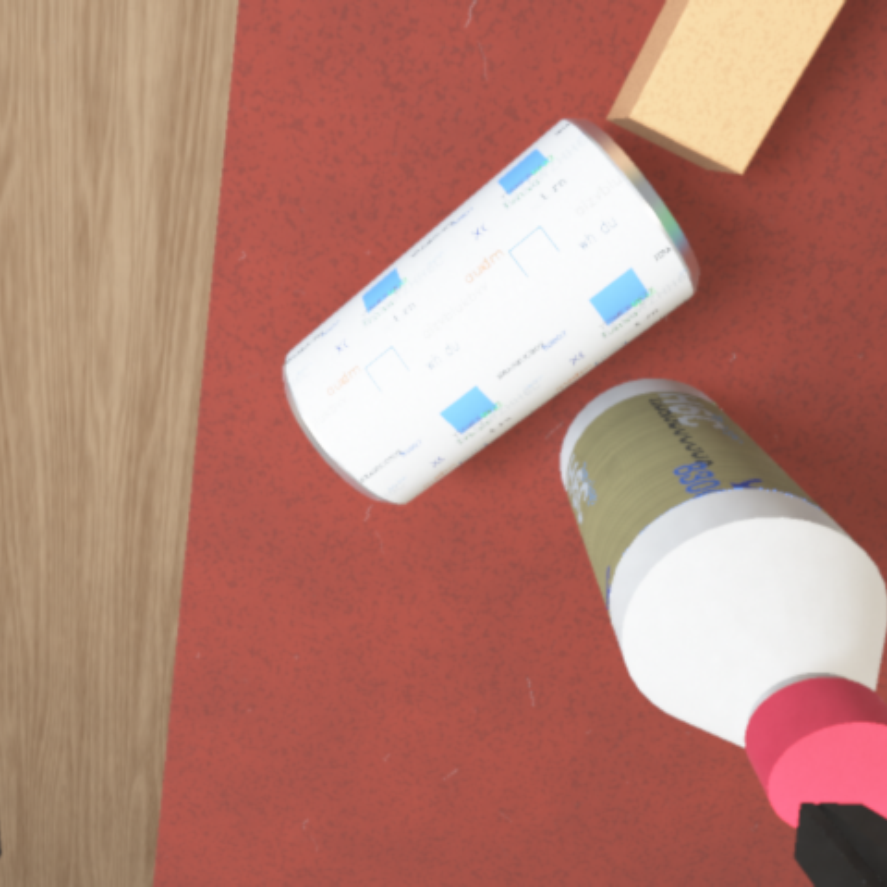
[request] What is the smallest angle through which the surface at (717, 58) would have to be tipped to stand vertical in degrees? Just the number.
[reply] 90
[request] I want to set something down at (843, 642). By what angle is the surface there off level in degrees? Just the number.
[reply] 58
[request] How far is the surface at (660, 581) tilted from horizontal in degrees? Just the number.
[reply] 58
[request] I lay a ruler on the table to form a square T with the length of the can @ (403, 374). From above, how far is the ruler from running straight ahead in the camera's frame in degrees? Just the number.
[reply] 39
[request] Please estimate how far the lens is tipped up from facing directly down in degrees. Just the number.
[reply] 23
